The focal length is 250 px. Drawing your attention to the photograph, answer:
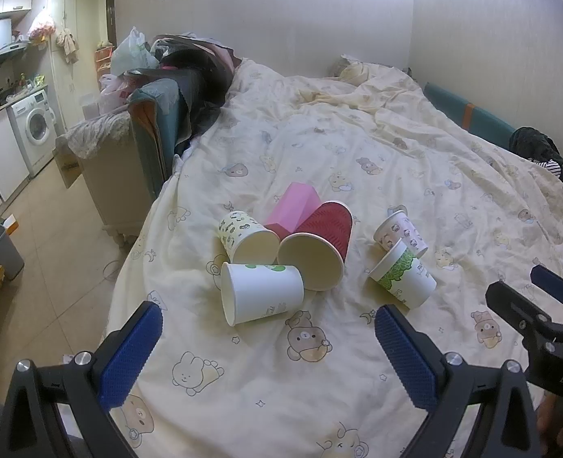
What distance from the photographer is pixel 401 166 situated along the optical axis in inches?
23.29

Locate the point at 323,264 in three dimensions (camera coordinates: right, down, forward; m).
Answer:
(0.050, 0.041, 0.288)

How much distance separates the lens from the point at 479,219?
1.466ft

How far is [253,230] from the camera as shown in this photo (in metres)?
0.296

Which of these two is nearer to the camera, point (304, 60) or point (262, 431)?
point (262, 431)

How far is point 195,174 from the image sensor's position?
1.394ft

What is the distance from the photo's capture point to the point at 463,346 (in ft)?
0.815

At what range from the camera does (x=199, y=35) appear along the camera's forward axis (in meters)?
1.152

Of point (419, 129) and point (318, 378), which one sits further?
point (419, 129)

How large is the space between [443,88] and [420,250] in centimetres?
150.7

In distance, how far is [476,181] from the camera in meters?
0.577

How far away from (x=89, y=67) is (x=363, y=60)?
10.183 feet

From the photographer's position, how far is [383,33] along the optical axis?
49.82 inches

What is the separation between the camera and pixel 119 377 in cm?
6.1

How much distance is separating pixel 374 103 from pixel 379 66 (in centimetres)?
40.1

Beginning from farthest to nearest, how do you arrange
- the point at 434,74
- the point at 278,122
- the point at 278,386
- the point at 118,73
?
1. the point at 434,74
2. the point at 118,73
3. the point at 278,122
4. the point at 278,386

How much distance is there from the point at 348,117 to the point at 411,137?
0.829 ft

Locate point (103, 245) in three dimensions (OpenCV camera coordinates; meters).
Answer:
(-0.836, 0.075, 0.967)

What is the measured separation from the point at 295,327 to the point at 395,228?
207 mm

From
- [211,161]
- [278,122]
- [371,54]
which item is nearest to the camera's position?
[211,161]

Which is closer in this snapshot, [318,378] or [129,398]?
[129,398]

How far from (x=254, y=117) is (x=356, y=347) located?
0.660 m

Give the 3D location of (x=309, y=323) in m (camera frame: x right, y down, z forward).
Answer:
(0.034, 0.112, 0.283)
